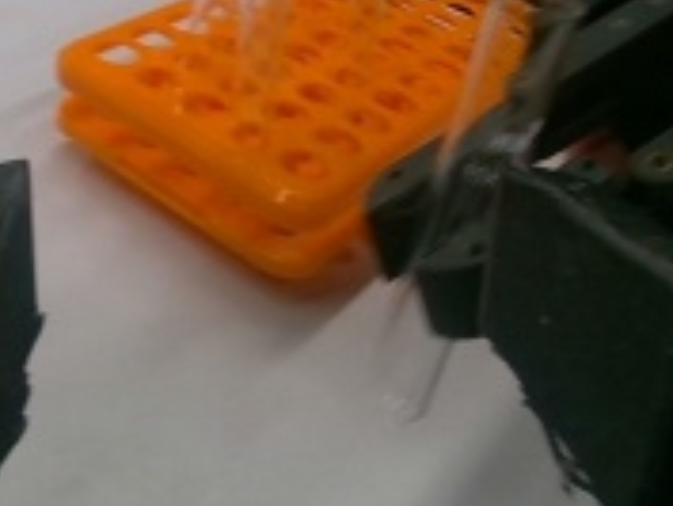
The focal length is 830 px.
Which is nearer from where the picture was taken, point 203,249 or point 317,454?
point 317,454

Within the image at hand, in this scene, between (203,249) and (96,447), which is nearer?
(96,447)

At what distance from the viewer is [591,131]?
19.9cm

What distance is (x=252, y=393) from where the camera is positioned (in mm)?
269

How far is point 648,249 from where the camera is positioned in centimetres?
8.5

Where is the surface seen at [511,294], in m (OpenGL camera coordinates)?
(0.020, -0.005, -0.106)

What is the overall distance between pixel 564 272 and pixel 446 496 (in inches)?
7.25

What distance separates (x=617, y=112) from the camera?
20.0cm

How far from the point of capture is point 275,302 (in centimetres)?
30.4

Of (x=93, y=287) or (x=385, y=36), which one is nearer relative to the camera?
(x=93, y=287)

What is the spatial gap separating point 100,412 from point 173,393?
0.96 inches

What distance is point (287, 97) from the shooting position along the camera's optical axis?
0.318 meters

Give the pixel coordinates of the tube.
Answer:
(484, 157)

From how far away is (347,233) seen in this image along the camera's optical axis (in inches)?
12.07

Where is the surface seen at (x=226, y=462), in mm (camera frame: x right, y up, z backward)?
(-33, -62, -247)

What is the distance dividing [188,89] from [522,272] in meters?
0.223

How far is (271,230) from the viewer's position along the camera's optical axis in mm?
297

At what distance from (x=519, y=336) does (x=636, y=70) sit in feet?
0.366
